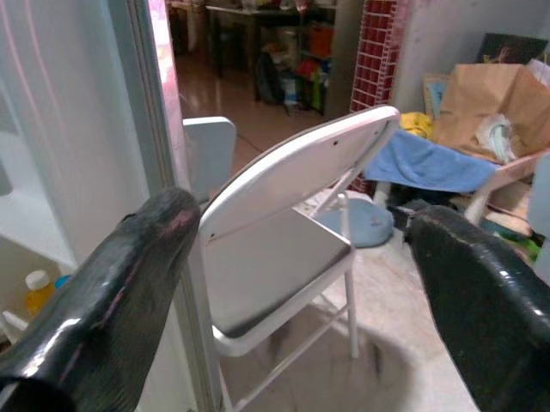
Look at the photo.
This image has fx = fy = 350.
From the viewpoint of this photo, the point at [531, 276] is 2.5 in away.
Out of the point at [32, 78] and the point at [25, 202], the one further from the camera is the point at [25, 202].
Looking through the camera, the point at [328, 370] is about 35.0 in away.
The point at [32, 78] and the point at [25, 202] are 12.5 in apart.
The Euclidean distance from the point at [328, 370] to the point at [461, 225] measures 36.2 in.
